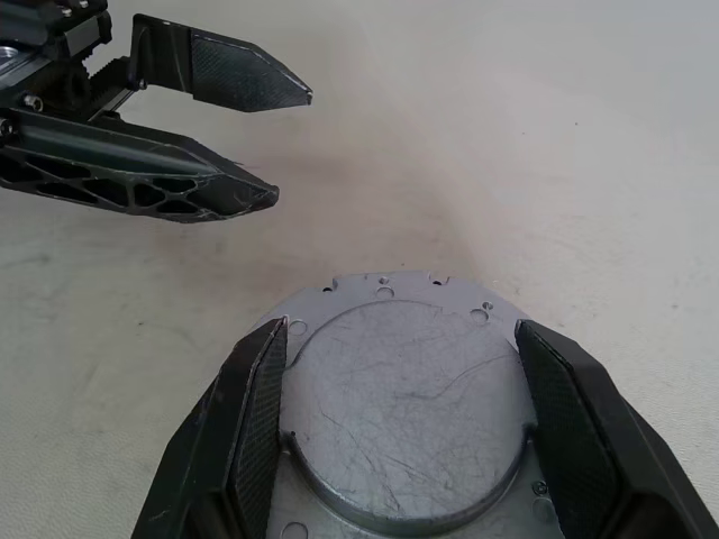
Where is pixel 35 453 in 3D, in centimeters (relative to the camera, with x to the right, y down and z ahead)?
(-8.8, 5.1, 12.0)

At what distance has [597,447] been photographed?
0.215 ft

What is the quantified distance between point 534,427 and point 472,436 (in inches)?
0.52

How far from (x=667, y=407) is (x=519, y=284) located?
5.6 centimetres

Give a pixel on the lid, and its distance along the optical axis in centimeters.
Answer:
[404,417], 8.7 centimeters

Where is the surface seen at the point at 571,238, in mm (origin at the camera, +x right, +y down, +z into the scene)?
(83, -12, 168)

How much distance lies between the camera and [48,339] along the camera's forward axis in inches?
5.66

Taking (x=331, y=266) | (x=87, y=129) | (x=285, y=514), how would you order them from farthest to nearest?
(x=331, y=266), (x=87, y=129), (x=285, y=514)

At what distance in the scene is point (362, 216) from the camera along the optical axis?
0.587ft

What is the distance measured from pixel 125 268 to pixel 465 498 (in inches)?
5.47

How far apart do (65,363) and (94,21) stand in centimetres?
11.1

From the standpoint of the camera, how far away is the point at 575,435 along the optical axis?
0.072 metres

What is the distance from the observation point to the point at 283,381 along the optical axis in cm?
9.4

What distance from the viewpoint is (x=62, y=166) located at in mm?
116

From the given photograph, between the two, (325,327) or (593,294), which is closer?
(325,327)

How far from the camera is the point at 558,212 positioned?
17.7 centimetres

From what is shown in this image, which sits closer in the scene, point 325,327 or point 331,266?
point 325,327

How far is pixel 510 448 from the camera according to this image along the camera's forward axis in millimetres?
83
